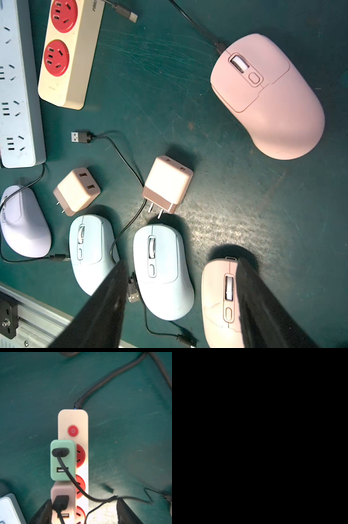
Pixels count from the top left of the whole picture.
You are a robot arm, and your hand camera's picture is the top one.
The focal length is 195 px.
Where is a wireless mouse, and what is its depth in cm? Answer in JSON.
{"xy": [269, 96], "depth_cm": 15.7}
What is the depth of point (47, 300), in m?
0.322
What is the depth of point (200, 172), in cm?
21.4
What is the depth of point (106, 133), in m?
0.247
